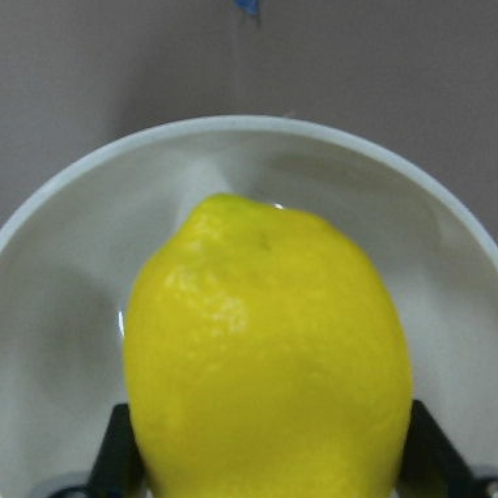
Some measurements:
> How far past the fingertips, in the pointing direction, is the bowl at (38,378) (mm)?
Approx. 29 mm.
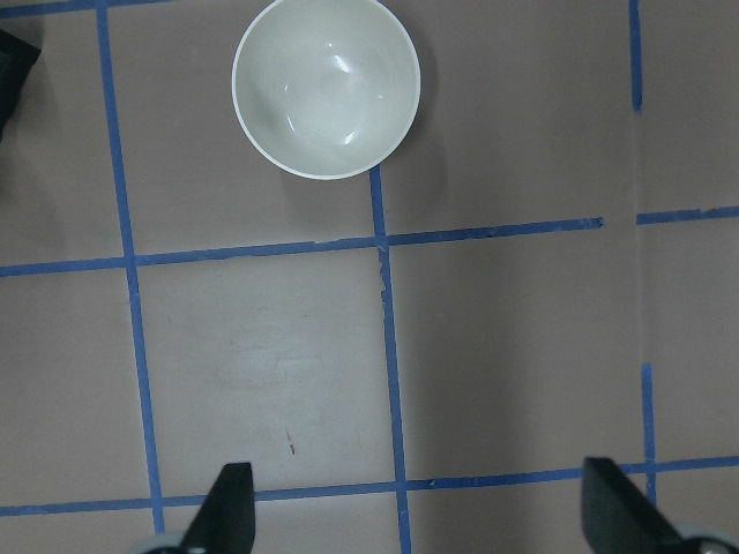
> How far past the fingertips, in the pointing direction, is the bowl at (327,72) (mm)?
Approx. 352 mm.
